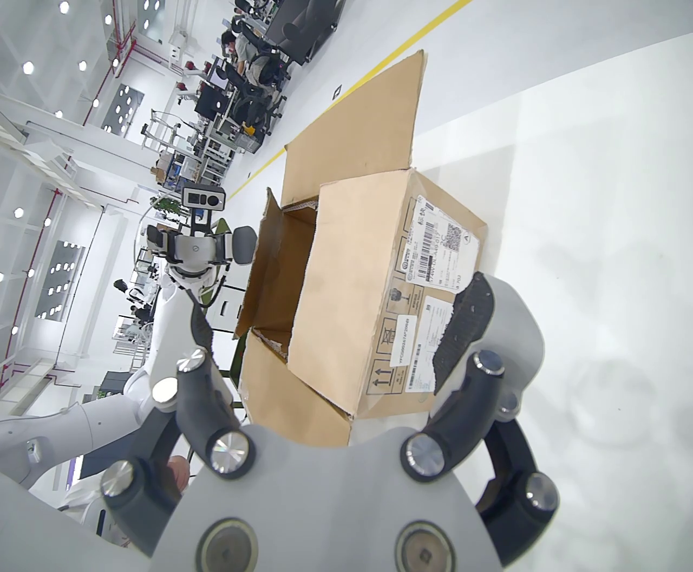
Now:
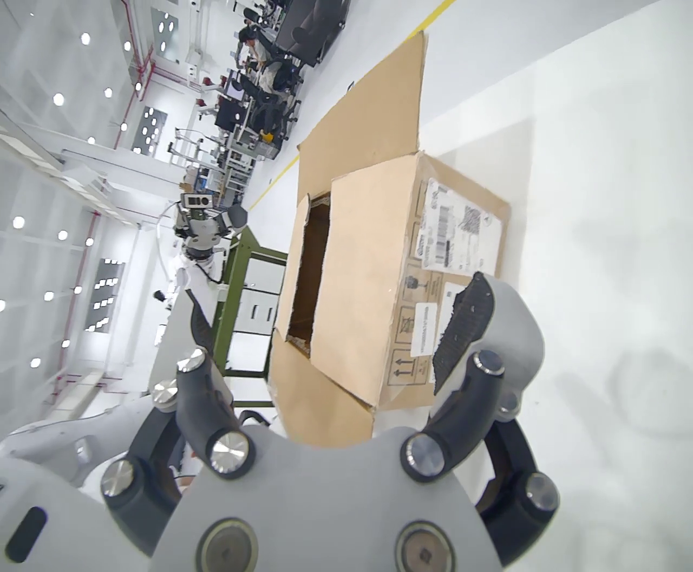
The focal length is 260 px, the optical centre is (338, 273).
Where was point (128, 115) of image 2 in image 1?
[101, 91]
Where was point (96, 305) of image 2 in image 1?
[50, 291]
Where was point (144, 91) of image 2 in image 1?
[122, 68]
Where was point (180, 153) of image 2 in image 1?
[154, 136]
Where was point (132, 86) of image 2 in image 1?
[109, 61]
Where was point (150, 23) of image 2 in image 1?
[135, 0]
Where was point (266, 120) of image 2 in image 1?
[249, 112]
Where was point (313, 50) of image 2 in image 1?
[302, 48]
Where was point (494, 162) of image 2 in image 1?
[476, 182]
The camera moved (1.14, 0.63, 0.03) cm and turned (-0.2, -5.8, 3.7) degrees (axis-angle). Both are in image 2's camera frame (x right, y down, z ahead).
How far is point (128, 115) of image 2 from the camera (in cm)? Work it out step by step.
Same point in image 1: (101, 91)
Lens distortion: too large to triangulate
Depth by eye ≈ 524.6 cm
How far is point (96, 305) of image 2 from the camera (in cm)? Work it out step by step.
Same point in image 1: (50, 291)
Lens distortion: too large to triangulate
Depth by eye ≈ 550.3 cm
